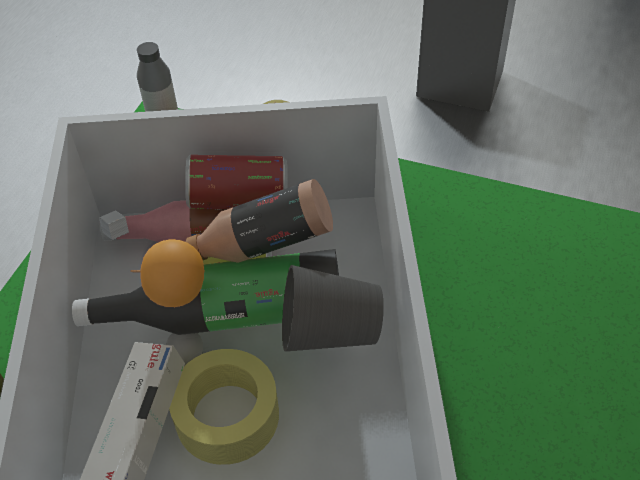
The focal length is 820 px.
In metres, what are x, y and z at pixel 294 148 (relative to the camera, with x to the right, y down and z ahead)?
(-0.033, -0.117, 1.040)

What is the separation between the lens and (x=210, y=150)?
3.389ft

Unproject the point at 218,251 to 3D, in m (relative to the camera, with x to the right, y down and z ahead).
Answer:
(-0.111, 0.013, 0.888)

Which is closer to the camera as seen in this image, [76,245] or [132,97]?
[76,245]

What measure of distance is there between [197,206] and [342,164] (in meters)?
0.203

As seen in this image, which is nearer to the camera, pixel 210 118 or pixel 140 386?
pixel 140 386

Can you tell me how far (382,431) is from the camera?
89.5 cm

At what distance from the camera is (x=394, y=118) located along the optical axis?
2.237 meters

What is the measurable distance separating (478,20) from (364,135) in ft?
3.743

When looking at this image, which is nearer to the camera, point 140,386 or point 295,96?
point 140,386

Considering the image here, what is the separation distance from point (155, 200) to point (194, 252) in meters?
0.274

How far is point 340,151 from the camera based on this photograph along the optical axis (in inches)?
41.31

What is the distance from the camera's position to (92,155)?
1026 mm

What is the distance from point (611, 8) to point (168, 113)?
1973mm

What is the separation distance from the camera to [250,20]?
2.547 m

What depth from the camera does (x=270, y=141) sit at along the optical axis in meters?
1.028

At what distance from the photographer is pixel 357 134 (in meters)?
1.029
